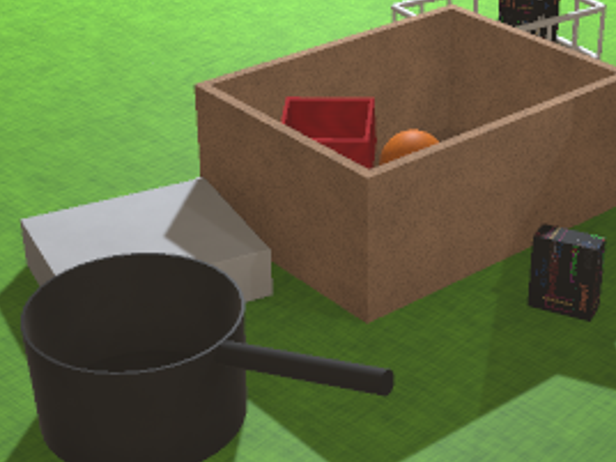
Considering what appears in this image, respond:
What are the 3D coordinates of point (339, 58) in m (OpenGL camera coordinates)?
(0.037, 0.208, -1.601)

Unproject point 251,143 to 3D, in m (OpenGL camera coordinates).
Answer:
(-0.061, 0.094, -1.437)

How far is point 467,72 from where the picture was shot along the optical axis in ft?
5.60

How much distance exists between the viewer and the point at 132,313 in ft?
4.29

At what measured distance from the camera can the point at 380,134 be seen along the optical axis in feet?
5.57

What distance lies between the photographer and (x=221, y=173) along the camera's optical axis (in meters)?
1.51

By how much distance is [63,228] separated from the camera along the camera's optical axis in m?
1.44

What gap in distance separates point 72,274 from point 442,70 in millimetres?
662

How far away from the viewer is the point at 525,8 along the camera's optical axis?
1.89 meters

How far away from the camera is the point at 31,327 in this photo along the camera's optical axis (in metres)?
1.21

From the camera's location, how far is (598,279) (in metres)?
1.35

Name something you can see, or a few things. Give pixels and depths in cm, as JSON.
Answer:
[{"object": "box", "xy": [566, 272], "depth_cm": 135.1}, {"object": "pot", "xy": [150, 332], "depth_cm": 131.9}]
